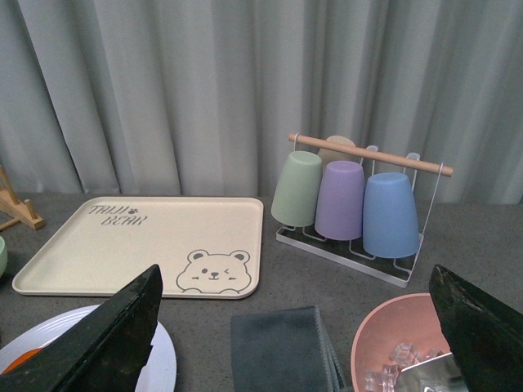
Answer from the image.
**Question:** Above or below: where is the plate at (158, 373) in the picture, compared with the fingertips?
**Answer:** below

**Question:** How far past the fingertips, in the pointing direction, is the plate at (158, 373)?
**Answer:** 13.2 cm

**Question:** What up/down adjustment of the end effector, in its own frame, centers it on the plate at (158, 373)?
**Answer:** down 26.9 cm

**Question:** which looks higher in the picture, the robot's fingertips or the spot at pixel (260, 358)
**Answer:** the robot's fingertips

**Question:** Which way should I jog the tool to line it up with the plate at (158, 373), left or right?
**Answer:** left

